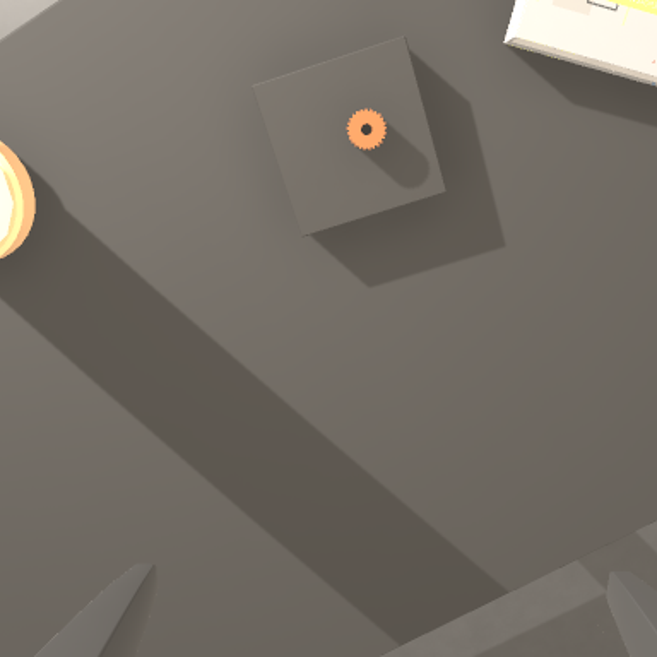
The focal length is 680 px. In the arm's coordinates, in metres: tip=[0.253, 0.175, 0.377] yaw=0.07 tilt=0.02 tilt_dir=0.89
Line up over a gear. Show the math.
Gear: at (366, 120)
Where the gripper would land: (359, 263)
Gap right in the picture: about 0.003 m
Gap up in the picture: about 0.093 m
Picture right, in the arm's axes = (cos(yaw), sin(yaw)) = (cos(0.07), sin(0.07)) = (0.998, 0.070)
Picture up, in the arm's axes = (-sin(yaw), cos(yaw)) = (-0.070, 0.998)
Move = gap right * picture right + gap up * picture up = 0.003 * (0.998, 0.070) + 0.093 * (-0.070, 0.998) = (-0.004, 0.093) m
Target = tip + move = (0.253, 0.175) + (-0.004, 0.093) = (0.249, 0.268) m
Distance to move = sqrt((-0.004)^2 + 0.093^2) = 0.093 m
Lined up before the move (within 0.02 m)? 0.093 >= 0.02, so no
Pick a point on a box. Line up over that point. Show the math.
Box: at (327, 149)
Where the gripper would land: (359, 263)
Gap right in the picture: about -0.021 m
Gap up in the picture: about 0.076 m
Picture right, in the arm's axes = (cos(yaw), sin(yaw)) = (cos(0.07), sin(0.07)) = (0.998, 0.070)
Picture up, in the arm's axes = (-sin(yaw), cos(yaw)) = (-0.070, 0.998)
Move = gap right * picture right + gap up * picture up = -0.021 * (0.998, 0.070) + 0.076 * (-0.070, 0.998) = (-0.026, 0.074) m
Target = tip + move = (0.253, 0.175) + (-0.026, 0.074) = (0.227, 0.249) m
Distance to move = sqrt((-0.026)^2 + 0.074^2) = 0.078 m
Lined up before the move (within 0.02 m)? 0.078 >= 0.02, so no
